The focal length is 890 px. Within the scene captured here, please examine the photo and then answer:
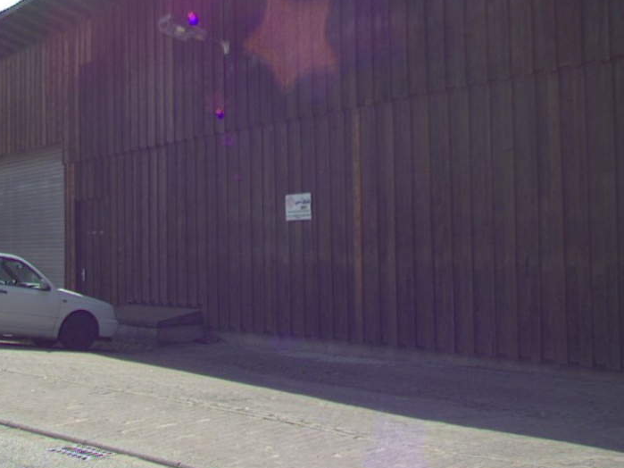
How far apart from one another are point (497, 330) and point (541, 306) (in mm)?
717

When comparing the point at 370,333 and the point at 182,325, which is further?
the point at 182,325

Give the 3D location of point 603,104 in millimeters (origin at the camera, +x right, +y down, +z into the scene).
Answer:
(3148, -1371, 9920)

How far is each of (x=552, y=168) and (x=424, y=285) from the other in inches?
93.1

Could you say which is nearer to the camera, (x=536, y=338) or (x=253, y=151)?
(x=536, y=338)

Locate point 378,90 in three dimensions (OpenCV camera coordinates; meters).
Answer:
(0.90, -1.93, 12.39)

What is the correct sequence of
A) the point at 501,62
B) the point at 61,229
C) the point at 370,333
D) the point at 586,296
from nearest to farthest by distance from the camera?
the point at 586,296, the point at 501,62, the point at 370,333, the point at 61,229

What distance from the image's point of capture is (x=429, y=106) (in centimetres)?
1170

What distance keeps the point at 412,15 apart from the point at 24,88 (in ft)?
41.0

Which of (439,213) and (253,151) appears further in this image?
(253,151)

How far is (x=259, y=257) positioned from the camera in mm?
14369

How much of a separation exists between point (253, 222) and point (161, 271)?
3.02 metres

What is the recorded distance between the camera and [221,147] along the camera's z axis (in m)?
15.1

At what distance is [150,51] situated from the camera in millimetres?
16765

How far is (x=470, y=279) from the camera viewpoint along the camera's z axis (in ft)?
36.9

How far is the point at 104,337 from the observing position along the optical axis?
14.1m

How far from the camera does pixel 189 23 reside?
14.3 meters

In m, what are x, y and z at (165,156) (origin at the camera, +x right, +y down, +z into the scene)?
(-2.75, -1.40, 16.46)

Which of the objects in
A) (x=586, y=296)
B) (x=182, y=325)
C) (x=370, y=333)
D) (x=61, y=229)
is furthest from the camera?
(x=61, y=229)

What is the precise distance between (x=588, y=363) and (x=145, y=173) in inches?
376

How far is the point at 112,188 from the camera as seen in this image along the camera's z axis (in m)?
18.0

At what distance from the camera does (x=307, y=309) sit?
13.6m

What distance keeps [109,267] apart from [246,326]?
184 inches
